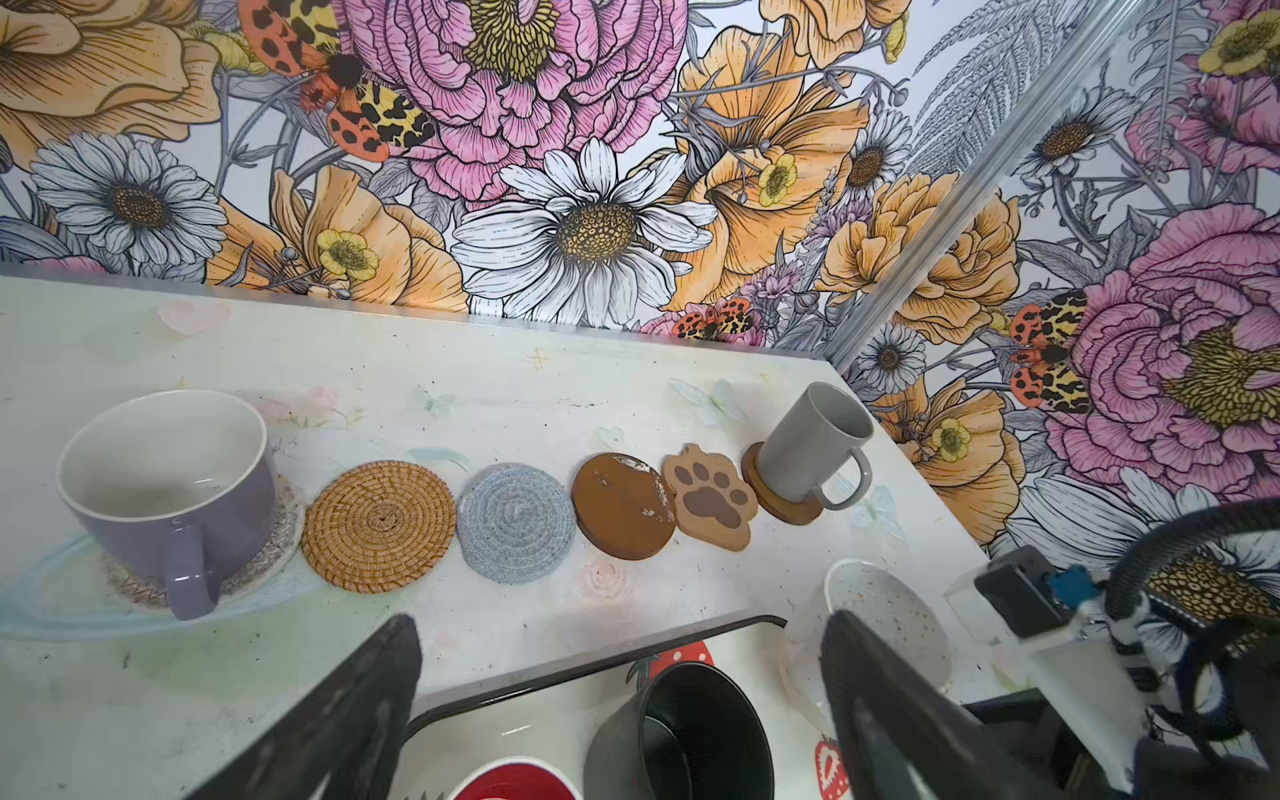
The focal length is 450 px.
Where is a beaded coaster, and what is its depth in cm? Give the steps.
Location: (517, 529)
Edges: (517, 464), (517, 583)
Size in pixels = 583 - 464 = 119 px
Physical size ≈ 10.6 cm
Depth = focal length · physical size / size in pixels = 450 · 10.6 / 119 = 40.1 cm
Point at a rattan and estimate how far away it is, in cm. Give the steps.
Location: (384, 515)
Edges: (333, 480), (425, 572)
Size in pixels = √((425 - 333)² + (572 - 480)²) = 130 px
Physical size ≈ 10.6 cm
Depth = focal length · physical size / size in pixels = 450 · 10.6 / 130 = 36.7 cm
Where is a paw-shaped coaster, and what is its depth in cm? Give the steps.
Location: (717, 507)
Edges: (666, 480), (756, 513)
Size in pixels = √((756 - 666)² + (513 - 480)²) = 96 px
Physical size ≈ 11.1 cm
Depth = focal length · physical size / size in pixels = 450 · 11.1 / 96 = 52.0 cm
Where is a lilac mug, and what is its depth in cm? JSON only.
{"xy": [167, 473], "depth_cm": 30.1}
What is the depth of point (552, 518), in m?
0.413
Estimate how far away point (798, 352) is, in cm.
89.2
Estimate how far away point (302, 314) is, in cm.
48.1
